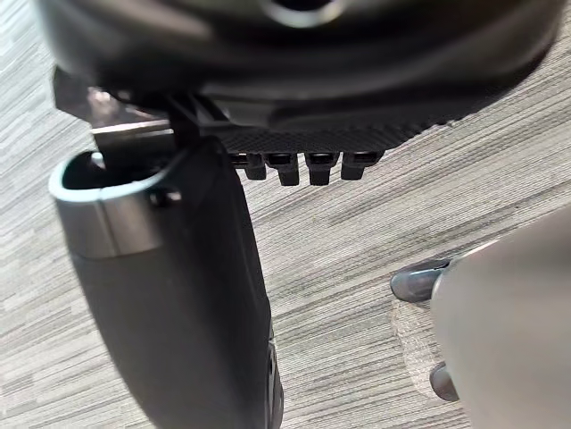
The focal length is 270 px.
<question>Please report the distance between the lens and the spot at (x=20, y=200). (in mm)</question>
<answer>954</answer>
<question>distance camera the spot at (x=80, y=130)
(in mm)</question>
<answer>906</answer>
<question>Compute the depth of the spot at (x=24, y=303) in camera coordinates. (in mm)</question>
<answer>884</answer>
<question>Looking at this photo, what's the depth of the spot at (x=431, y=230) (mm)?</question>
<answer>558</answer>
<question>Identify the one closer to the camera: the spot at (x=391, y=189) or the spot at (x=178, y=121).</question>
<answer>spot at (x=178, y=121)</answer>
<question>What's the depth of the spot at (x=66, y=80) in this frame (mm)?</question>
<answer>43</answer>
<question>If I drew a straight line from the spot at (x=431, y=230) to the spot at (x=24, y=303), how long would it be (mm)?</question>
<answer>1255</answer>
